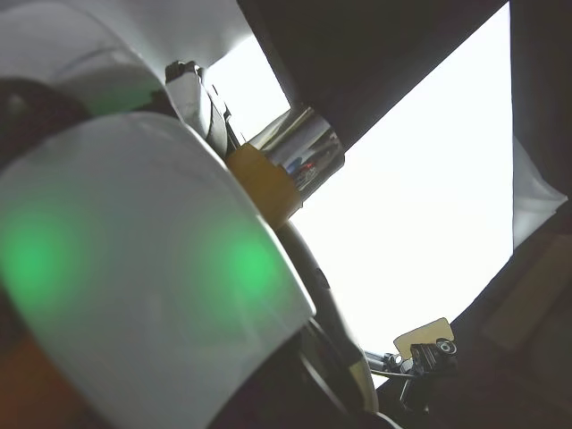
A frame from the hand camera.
point (x=558, y=272) behind point (x=548, y=195) (depth) ... 1017 mm
d(point (x=558, y=272), point (x=548, y=195)) ... 1412 mm
closer one (point (x=506, y=116), point (x=450, y=349)) ... Point (x=450, y=349)
point (x=433, y=360) distance from viewpoint ... 305 mm
